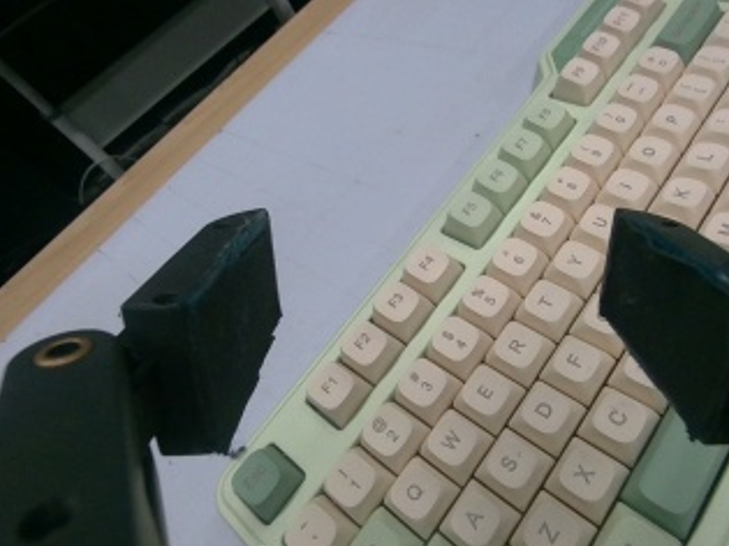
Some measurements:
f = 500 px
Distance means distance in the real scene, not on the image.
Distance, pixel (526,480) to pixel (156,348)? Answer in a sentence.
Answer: Measured in 3D, the distance from pixel (526,480) to pixel (156,348) is 11 centimeters.
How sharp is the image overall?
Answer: Slightly soft and grainy
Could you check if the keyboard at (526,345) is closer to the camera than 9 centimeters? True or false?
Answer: false
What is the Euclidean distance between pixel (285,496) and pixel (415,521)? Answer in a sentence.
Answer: From pixel (285,496) to pixel (415,521) it is 5 centimeters.
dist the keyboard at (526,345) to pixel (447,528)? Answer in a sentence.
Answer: From the keyboard at (526,345) to pixel (447,528) it is 6 centimeters.
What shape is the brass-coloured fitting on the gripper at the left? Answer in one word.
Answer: Round
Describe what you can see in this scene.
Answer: A pale green keyboard with cream and green keys lies at an angle on a light-coloured surface with a wooden edge. Two dark gripper fingers reach into view from the left and right. The area beyond the table's edge is mostly dark.
